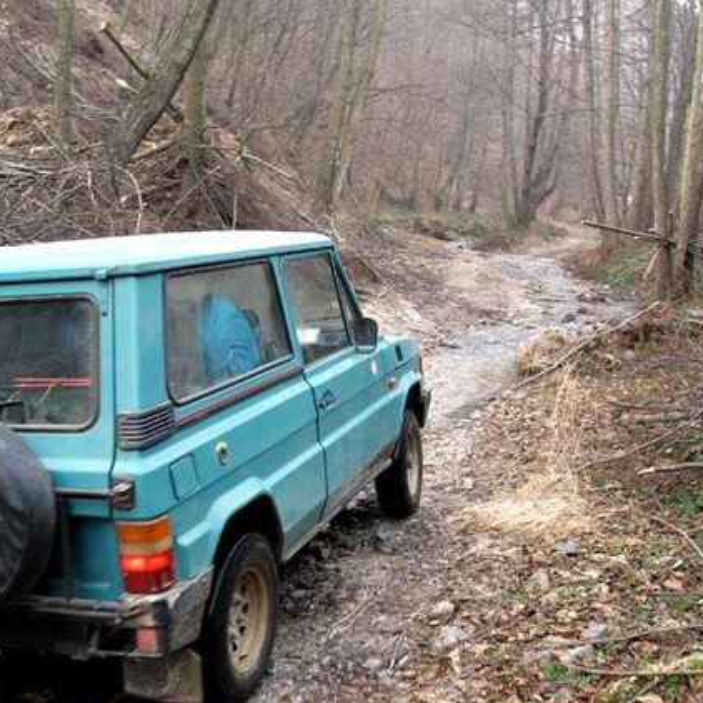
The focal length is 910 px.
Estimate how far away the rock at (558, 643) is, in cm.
416.0
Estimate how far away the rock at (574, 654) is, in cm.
401.2
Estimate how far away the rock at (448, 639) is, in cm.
443.4
